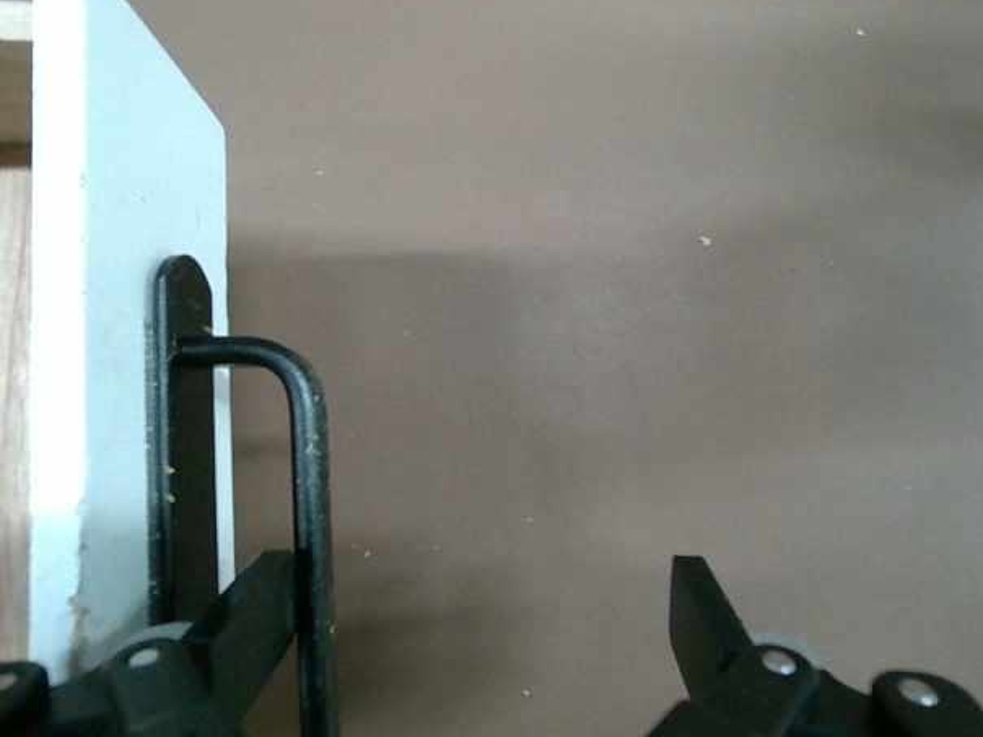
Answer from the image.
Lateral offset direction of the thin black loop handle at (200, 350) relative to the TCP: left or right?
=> Relative to the gripper, the thin black loop handle at (200, 350) is on the left.
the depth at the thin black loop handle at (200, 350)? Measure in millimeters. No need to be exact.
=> The estimated depth of the thin black loop handle at (200, 350) from the camera is 147 mm.
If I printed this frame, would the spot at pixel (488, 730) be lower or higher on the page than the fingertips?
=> The spot at pixel (488, 730) is lower in the frame.
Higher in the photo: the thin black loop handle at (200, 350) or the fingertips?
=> The thin black loop handle at (200, 350) is higher in the photo.
